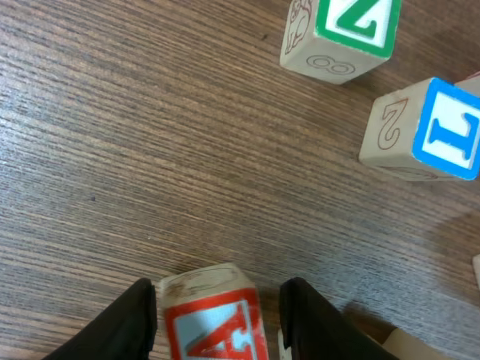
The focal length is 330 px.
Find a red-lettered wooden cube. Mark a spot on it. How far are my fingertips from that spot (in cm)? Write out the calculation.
Where the fingertips would meet: pixel (221, 295), depth: about 9.5 cm
Red-lettered wooden cube: pixel (210, 308), depth: about 9.5 cm
Forward = object depth - fingertip depth = 9.5 - 9.5 = 0.0 cm
Right of the fingertips: about -0.3 cm
Down from the fingertips: about 0.4 cm
Distance = sqrt(forward^2 + right^2 + down^2) = sqrt(0.0^2 + (-0.3)^2 + 0.4^2) = 0.5 cm
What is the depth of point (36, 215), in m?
0.12
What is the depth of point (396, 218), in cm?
15.1
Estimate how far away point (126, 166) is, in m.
0.13
